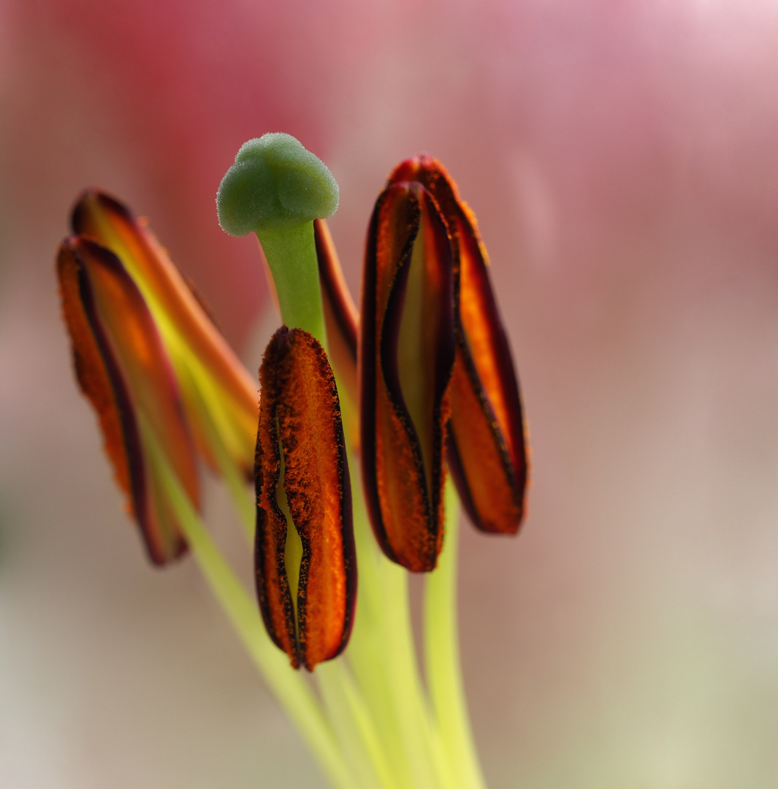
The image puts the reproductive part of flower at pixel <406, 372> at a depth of eighty millimetres.
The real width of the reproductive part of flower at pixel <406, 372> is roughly five millimetres.
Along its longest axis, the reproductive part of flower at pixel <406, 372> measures twenty millimetres.
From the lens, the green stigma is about seventy-one millimetres away.
